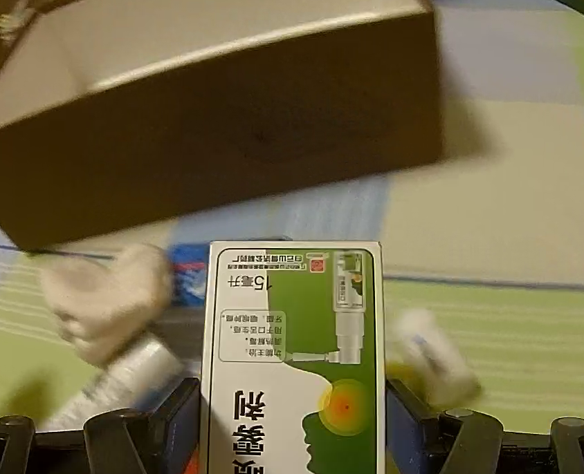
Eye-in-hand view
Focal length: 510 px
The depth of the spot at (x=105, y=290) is 0.266 m.
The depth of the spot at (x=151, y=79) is 0.280 m.
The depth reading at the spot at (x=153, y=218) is 0.369 m.
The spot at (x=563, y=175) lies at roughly 0.316 m from the camera.
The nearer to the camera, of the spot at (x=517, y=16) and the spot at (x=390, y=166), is the spot at (x=390, y=166).
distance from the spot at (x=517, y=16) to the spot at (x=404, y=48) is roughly 0.272 m
